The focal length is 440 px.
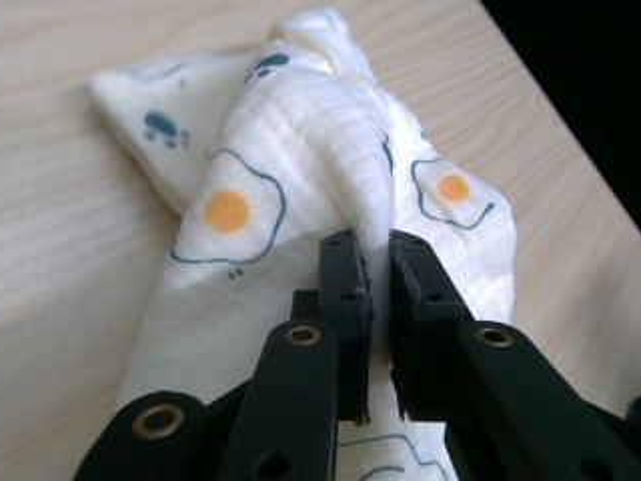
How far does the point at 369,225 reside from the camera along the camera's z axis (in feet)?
0.322

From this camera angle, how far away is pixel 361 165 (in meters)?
0.100

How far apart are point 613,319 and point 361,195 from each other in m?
0.245

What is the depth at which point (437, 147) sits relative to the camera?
0.241 meters

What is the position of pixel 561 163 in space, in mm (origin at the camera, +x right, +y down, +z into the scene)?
(174, -55, 306)

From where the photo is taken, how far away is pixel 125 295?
134 mm

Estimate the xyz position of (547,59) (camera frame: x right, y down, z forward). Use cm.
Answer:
(19.5, -15.6, 36.5)

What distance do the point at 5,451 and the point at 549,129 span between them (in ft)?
1.149

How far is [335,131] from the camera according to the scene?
0.104 metres

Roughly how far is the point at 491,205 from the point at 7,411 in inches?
5.41

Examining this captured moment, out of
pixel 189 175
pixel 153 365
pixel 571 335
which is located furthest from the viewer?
pixel 571 335

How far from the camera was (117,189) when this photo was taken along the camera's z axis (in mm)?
145

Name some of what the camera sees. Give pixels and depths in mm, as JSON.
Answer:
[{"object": "cloth", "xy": [299, 151], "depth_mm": 105}]

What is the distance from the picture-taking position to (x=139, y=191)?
0.148 m

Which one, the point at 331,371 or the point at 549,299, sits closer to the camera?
the point at 331,371

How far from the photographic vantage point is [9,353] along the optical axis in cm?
11.5

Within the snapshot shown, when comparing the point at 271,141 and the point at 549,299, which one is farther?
the point at 549,299

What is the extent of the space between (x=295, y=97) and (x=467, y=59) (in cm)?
23.3
